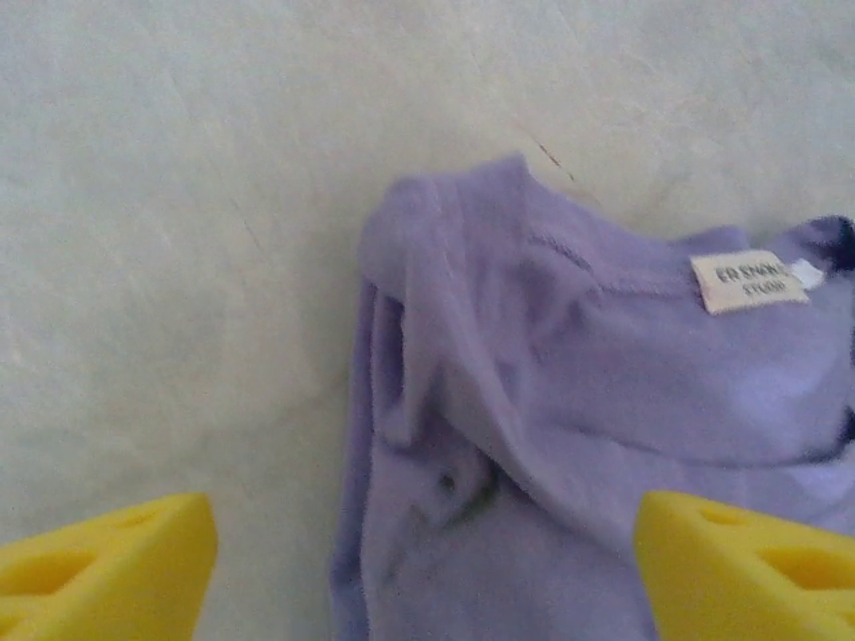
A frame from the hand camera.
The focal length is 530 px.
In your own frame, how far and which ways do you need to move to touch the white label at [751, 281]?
0.093 m to the right, 0.018 m up and 0.069 m forward to reach the white label at [751, 281].
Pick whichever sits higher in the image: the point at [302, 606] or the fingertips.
In the image, the fingertips appear higher than the point at [302, 606].
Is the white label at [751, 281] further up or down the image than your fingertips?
In the image, the white label at [751, 281] appears further up.
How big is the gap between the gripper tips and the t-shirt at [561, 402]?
Close to 0.050 m.
